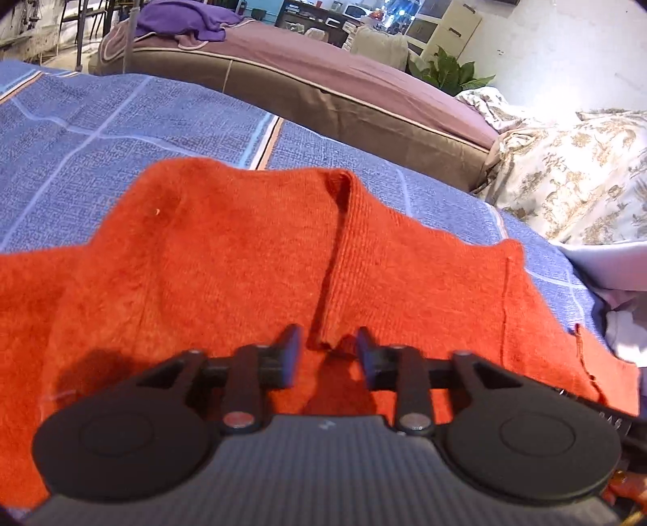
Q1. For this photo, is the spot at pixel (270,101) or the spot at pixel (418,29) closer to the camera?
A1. spot at pixel (270,101)

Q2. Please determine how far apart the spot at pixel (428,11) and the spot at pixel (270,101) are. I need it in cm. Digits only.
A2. 218.8

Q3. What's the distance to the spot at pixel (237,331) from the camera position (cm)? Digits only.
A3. 13.7

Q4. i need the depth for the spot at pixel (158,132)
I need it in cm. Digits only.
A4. 21.6

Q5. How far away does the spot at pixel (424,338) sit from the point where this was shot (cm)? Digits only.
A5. 17.5

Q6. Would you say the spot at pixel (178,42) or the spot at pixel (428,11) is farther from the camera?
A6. spot at pixel (428,11)

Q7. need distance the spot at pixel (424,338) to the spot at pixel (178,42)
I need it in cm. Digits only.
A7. 72.6

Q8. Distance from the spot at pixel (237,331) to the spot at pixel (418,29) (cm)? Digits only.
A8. 266.9

